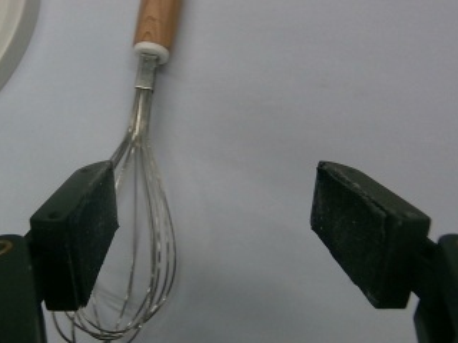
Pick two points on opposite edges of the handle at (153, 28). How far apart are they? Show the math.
Actual size ≈ 2.0 cm
Endpoints: (138, 26), (174, 32)
Apparent size = √((174 − 138)² + (32 − 26)²) = 36 px
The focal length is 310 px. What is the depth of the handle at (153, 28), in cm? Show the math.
Distance = focal length × actual size ÷ apparent size = 310 × 2.0 ÷ 36 = 17.2 cm
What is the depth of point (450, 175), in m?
0.159
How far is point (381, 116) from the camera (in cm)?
16.7
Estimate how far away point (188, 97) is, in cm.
18.0
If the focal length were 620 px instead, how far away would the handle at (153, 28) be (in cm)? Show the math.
Distance = focal length × actual size ÷ apparent size = 620 × 2.0 ÷ 36 = 34.4 cm
